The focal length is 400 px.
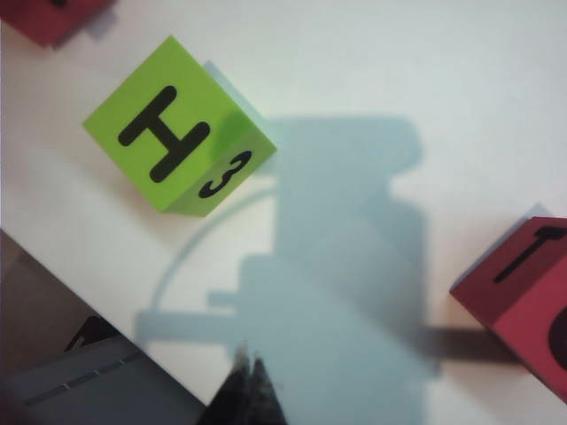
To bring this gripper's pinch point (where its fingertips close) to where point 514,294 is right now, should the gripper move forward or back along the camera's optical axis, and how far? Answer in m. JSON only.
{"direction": "forward", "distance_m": 0.045}

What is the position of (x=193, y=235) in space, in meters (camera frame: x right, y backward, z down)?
(-0.049, -0.206, 0.012)

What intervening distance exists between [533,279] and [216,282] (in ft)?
0.450

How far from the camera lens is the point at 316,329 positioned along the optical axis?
0.195m

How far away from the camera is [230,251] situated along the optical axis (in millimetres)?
203

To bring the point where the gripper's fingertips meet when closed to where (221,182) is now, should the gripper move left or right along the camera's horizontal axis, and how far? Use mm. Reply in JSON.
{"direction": "left", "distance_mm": 21}

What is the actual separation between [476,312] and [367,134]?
93 mm

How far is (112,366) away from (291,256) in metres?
0.505

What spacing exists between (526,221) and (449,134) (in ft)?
0.171

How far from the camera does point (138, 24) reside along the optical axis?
214 mm

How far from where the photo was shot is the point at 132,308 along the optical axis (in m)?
0.209

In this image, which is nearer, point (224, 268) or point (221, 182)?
point (221, 182)

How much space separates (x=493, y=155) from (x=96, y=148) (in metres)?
0.199

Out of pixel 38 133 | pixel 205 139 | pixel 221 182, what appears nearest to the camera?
pixel 205 139

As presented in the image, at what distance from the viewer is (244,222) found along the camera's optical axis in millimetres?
202

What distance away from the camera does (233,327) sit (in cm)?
20.1

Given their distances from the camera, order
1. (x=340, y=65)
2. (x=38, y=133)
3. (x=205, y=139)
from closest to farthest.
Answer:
(x=205, y=139) → (x=340, y=65) → (x=38, y=133)

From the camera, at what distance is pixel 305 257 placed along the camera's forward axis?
19.7 centimetres

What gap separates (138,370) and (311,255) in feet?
1.710

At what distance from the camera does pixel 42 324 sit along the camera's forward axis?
1.060 m

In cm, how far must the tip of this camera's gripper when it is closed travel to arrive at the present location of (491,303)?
9.8

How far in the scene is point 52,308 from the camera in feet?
3.463

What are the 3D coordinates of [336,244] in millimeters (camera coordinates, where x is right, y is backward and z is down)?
(23, -195, 16)

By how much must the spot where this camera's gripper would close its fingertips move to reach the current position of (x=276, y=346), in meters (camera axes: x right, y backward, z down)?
(0.003, -0.102, 0.029)

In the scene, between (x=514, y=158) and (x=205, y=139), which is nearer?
(x=205, y=139)

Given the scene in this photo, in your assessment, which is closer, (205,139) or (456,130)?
(205,139)

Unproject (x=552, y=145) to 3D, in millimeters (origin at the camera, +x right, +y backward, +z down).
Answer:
(119, -183, -30)
